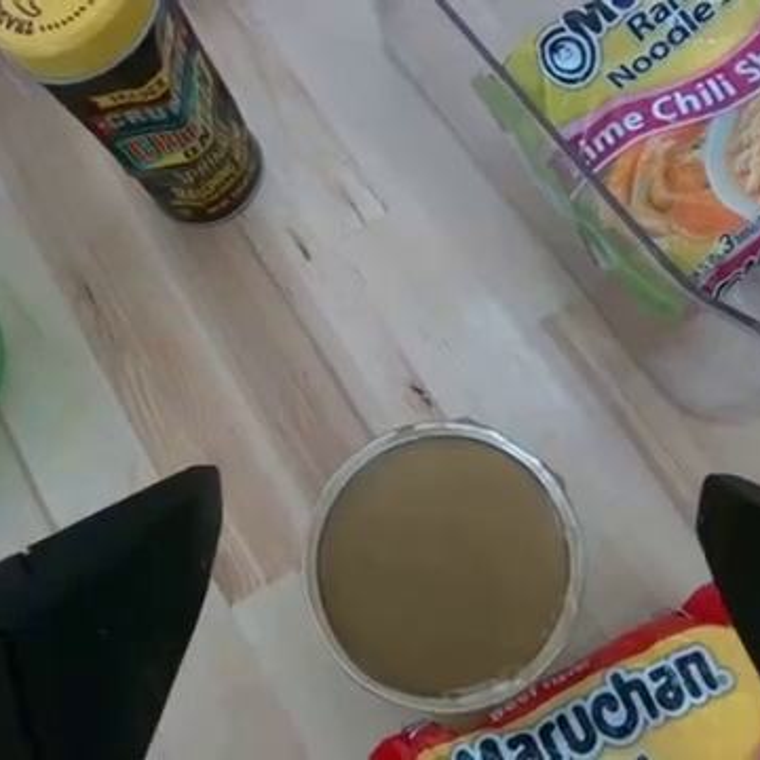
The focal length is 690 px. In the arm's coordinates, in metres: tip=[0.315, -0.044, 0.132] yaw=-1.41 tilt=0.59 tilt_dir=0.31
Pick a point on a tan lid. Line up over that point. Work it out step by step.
Tan lid: at (444, 560)
Going straight down, the gripper lands at: (470, 510)
Error right in the picture ≈ -0.006 m
Error up in the picture ≈ -0.009 m
Picture right, in the arm's axes = (cos(yaw), sin(yaw)) = (cos(-1.41), sin(-1.41)) = (0.160, -0.987)
Picture up, in the arm's axes = (-sin(yaw), cos(yaw)) = (0.987, 0.160)
Move = error right × picture right + error up × picture up = -0.006 × (0.160, -0.987) + (-0.009) × (0.987, 0.160) = (-0.010, 0.004) m
Target = tip + move = (0.315, -0.044) + (-0.010, 0.004) = (0.305, -0.040) m
Distance to move = √((-0.010)² + 0.004²) = 0.011 m
Lined up already (within 0.02 m)? 0.011 < 0.02, so yes
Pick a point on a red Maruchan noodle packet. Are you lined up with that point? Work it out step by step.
Red Maruchan noodle packet: at (613, 708)
Going straight down, the gripper lands at: (470, 510)
Error right in the picture ≈ 0.038 m
Error up in the picture ≈ -0.051 m
Picture right, in the arm's axes = (cos(yaw), sin(yaw)) = (cos(-1.41), sin(-1.41)) = (0.160, -0.987)
Picture up, in the arm's axes = (-sin(yaw), cos(yaw)) = (0.987, 0.160)
Move = error right × picture right + error up × picture up = 0.038 × (0.160, -0.987) + (-0.051) × (0.987, 0.160) = (-0.044, -0.046) m
Target = tip + move = (0.315, -0.044) + (-0.044, -0.046) = (0.271, -0.090) m
Distance to move = √((-0.044)² + (-0.046)²) = 0.064 m
Lined up (within 0.02 m)? 0.064 ≥ 0.02, so no
